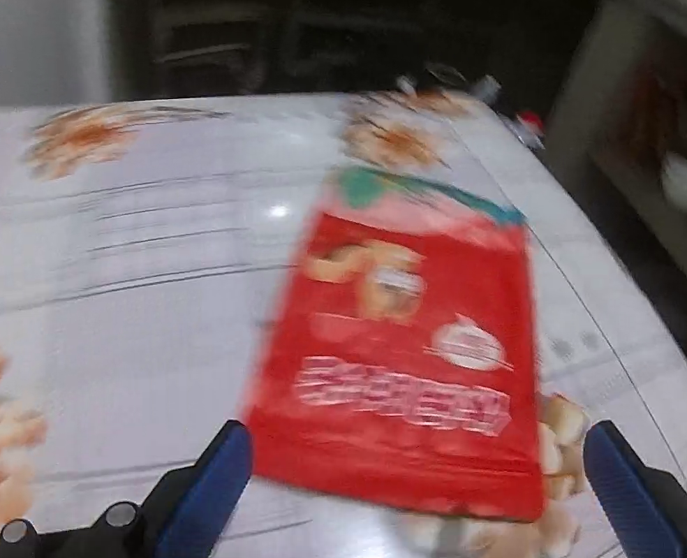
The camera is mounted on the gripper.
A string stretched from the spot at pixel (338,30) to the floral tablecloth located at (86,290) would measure 1042 millimetres.
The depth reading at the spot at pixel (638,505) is 64 millimetres.
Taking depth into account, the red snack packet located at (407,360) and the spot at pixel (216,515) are 139 millimetres apart.
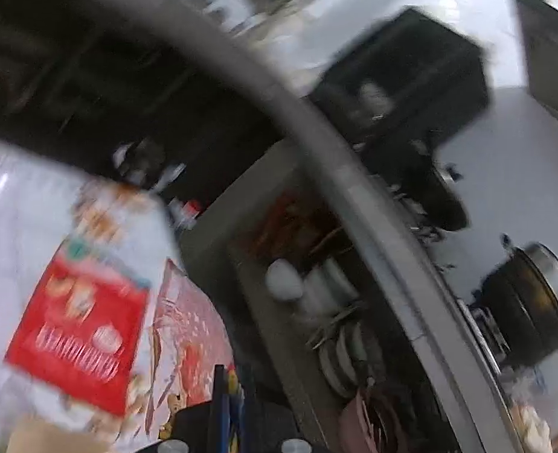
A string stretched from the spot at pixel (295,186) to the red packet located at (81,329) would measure 815 millimetres.
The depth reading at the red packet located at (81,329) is 349 millimetres.
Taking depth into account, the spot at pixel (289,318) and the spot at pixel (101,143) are 884 millimetres apart.
